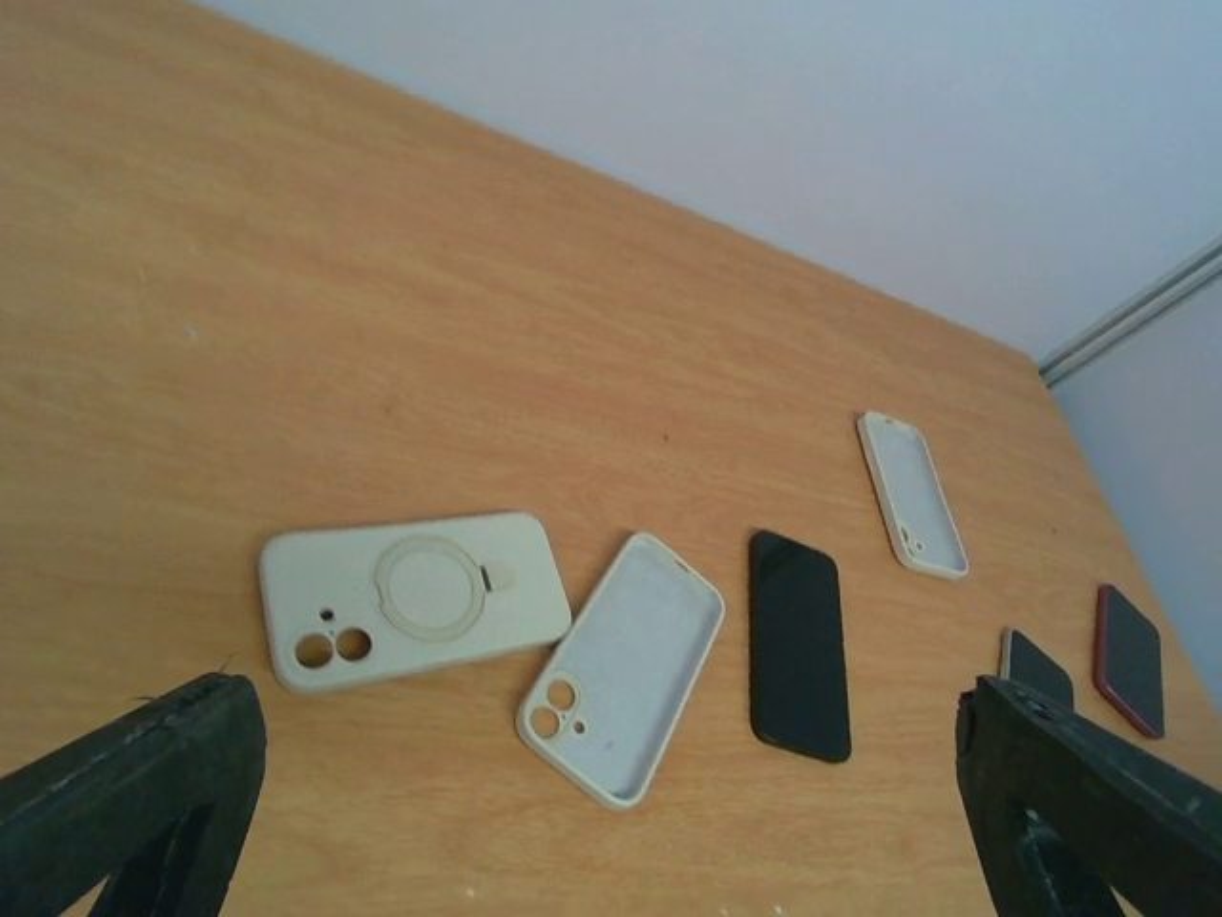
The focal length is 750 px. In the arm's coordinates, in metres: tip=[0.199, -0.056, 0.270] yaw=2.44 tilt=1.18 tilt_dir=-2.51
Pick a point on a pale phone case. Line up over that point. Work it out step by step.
Pale phone case: at (375, 602)
Going straight down, the gripper lands at: (266, 916)
Gap right in the picture ≈ 0.013 m
Gap up in the picture ≈ 0.129 m
Picture right, in the arm's axes = (cos(yaw), sin(yaw)) = (cos(2.44), sin(2.44)) = (-0.764, 0.645)
Picture up, in the arm's axes = (-sin(yaw), cos(yaw)) = (-0.645, -0.764)
Move = gap right × picture right + gap up × picture up = 0.013 × (-0.764, 0.645) + 0.129 × (-0.645, -0.764) = (-0.093, -0.090) m
New position = tip + move = (0.199, -0.056) + (-0.093, -0.090) = (0.106, -0.146) m
Length of the move = √((-0.093)² + (-0.090)²) = 0.129 m
Already lined up (within 0.02 m)? 0.129 ≥ 0.02, so no
